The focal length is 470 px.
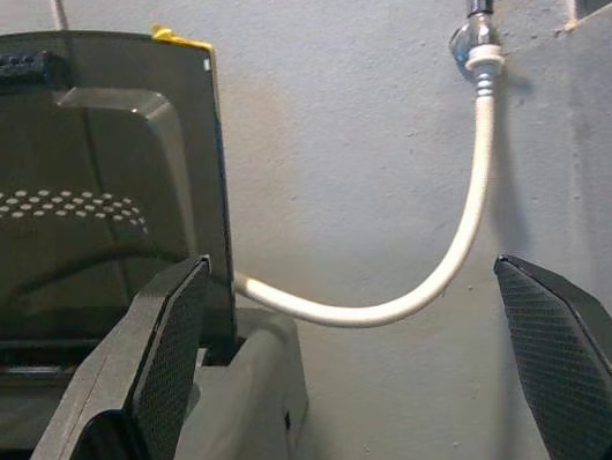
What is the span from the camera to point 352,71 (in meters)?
0.53

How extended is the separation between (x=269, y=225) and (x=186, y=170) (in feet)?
0.66

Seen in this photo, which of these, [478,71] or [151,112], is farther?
[478,71]

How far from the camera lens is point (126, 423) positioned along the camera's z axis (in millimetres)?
69

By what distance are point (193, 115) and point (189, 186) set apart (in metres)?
0.06

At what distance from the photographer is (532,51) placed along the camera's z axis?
19.70 inches

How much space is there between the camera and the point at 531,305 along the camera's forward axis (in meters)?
0.10

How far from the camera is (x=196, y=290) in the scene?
3.98 inches

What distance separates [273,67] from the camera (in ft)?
1.78

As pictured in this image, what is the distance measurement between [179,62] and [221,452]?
0.28 m

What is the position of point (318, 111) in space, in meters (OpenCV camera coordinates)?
(0.014, -0.140, 0.548)

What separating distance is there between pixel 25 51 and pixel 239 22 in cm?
25.6

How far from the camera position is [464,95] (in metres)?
0.52

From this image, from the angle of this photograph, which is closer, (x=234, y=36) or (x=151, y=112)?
(x=151, y=112)

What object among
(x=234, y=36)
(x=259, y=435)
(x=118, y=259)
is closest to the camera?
(x=259, y=435)

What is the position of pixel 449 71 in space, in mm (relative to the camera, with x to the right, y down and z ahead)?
(161, -178, 517)

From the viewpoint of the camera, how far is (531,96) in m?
0.51

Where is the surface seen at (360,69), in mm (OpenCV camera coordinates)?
(63, -185, 532)

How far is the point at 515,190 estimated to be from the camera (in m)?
0.53

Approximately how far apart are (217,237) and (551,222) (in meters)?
0.38

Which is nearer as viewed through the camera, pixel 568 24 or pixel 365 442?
pixel 568 24

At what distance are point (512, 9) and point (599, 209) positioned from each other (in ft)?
0.78

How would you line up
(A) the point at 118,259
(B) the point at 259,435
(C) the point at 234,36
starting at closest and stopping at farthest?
(B) the point at 259,435, (A) the point at 118,259, (C) the point at 234,36
